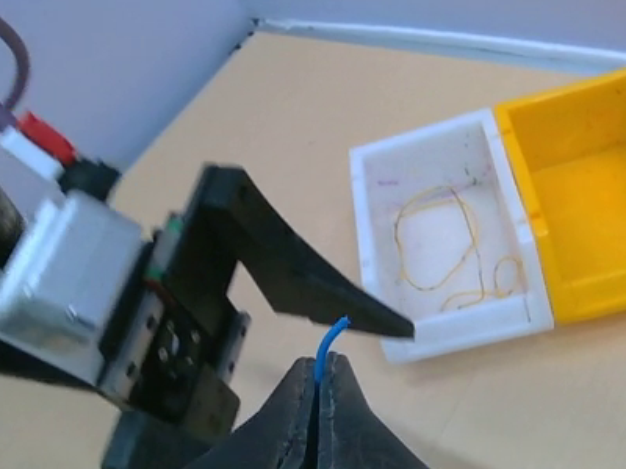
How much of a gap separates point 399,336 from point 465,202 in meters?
0.267

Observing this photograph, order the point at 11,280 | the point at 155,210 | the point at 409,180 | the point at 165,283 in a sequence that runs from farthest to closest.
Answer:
the point at 155,210 → the point at 409,180 → the point at 165,283 → the point at 11,280

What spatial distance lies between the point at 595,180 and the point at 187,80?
56.4 cm

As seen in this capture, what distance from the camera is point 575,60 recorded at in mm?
618

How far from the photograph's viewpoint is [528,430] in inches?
15.86

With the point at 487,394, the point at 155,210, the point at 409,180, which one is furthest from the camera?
the point at 155,210

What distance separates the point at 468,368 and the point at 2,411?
0.445 metres

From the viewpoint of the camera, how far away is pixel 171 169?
2.422 ft

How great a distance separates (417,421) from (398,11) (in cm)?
49.6

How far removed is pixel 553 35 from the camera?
24.85 inches

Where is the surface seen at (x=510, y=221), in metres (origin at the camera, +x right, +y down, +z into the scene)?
(0.139, -0.009, 0.431)

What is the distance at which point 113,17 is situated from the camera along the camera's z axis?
0.765m

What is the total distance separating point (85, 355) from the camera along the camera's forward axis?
0.221 m

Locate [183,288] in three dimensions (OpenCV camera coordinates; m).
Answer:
(-0.052, 0.022, 0.254)

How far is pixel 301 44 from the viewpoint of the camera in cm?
80.3

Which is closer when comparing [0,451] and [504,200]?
[504,200]

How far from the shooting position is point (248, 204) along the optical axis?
26.8 cm

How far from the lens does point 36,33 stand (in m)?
0.704

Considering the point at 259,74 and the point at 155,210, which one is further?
the point at 259,74

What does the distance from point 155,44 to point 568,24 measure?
1.622 feet

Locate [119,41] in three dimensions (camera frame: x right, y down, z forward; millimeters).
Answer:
(-232, -231, 777)

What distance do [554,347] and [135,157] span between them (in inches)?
23.56

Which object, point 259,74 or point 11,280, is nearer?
point 11,280
